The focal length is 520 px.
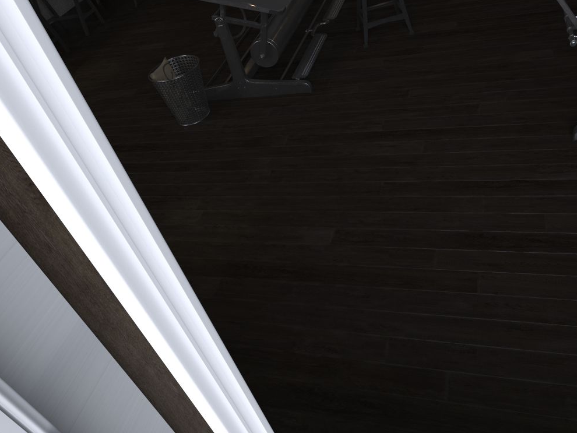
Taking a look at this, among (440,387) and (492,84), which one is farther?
(492,84)

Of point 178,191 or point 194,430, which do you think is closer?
point 194,430

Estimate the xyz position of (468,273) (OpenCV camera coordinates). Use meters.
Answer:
(0.70, 0.22, 2.02)

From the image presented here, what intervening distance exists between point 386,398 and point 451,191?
1049 mm

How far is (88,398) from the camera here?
2.41 feet

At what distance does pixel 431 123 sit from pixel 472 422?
1658 mm

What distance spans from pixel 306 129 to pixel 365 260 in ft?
3.74

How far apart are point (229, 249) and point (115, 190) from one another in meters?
2.27

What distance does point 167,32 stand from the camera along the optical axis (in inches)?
197

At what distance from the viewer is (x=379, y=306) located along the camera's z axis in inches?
79.4

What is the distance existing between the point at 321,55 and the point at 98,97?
1888mm

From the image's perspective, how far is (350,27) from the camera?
158 inches

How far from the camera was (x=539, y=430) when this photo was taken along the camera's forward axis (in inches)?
61.3

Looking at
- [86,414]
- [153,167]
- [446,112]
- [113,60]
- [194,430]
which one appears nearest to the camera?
[86,414]

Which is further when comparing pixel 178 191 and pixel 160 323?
pixel 178 191

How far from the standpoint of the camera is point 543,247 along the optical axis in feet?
6.63

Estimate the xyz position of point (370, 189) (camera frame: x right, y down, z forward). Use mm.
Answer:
(404, -132, 2527)

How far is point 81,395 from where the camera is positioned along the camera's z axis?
72 cm

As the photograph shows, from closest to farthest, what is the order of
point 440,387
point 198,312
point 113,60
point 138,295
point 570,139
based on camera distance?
1. point 138,295
2. point 198,312
3. point 440,387
4. point 570,139
5. point 113,60

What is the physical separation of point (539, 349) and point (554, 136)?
1.20 meters

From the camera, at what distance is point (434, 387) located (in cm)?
173

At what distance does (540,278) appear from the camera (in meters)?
1.93

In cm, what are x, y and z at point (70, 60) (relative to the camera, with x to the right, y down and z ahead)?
(-220, -157, 512)
